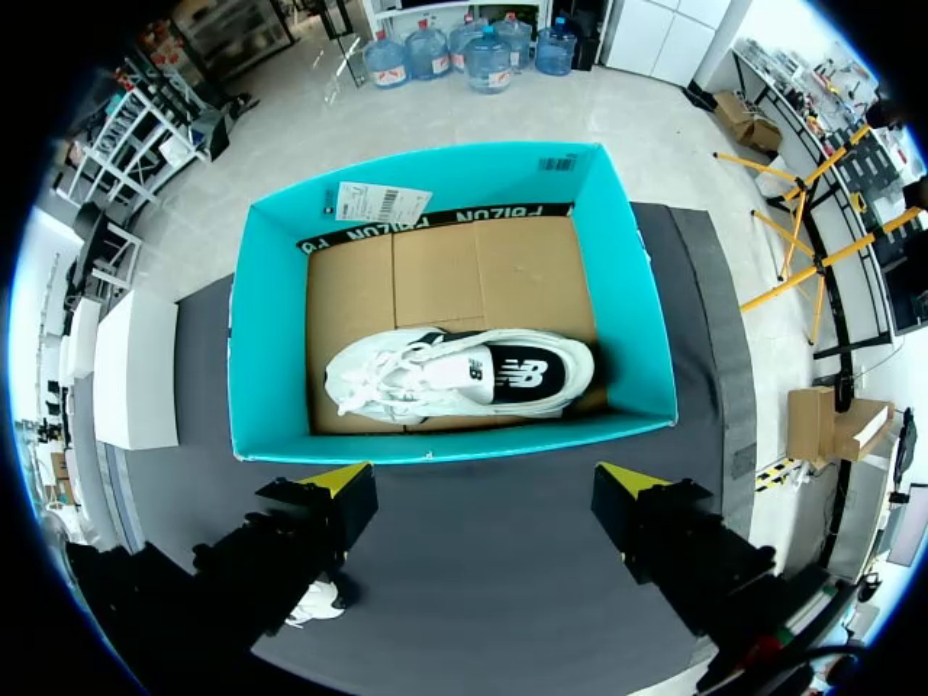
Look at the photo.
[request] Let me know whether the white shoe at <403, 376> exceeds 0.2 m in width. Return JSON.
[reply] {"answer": false}
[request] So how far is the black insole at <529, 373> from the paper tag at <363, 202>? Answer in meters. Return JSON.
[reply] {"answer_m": 0.276}
